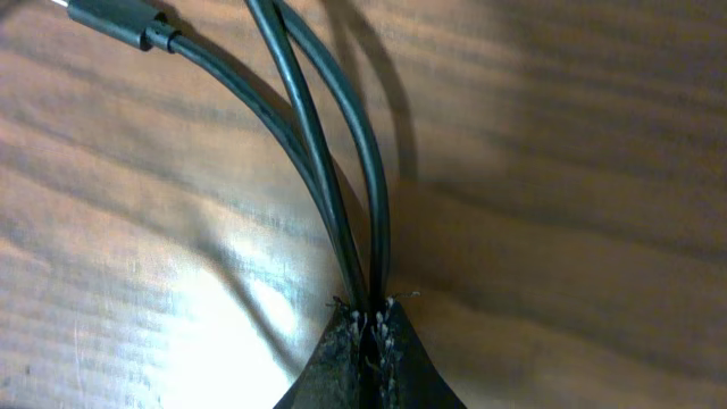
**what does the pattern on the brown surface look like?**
it has darker streaks running across it like wood grain.

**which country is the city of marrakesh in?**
marrakesh is in morocco.

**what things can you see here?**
a dark cable with a plug, a brown wooden surface, dark gripper tips

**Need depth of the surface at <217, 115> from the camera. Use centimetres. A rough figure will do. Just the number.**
10

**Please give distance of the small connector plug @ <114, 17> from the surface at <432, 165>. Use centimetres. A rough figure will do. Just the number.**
9

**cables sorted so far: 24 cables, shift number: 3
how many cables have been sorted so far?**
24 cables

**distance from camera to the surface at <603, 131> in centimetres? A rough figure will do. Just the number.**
9

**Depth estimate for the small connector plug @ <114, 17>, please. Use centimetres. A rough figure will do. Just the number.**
10

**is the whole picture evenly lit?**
no, there's a bright glare at the lower left

